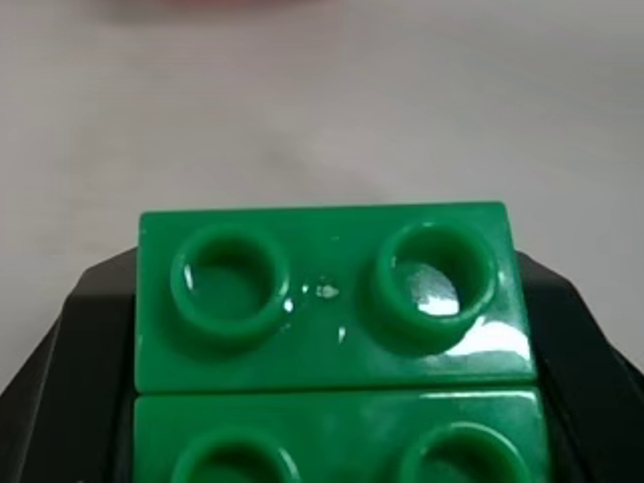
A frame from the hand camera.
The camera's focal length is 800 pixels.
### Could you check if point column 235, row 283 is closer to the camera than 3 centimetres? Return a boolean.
false

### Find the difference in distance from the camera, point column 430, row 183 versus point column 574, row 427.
about 5.6 centimetres

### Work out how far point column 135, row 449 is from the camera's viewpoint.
about 6.5 centimetres

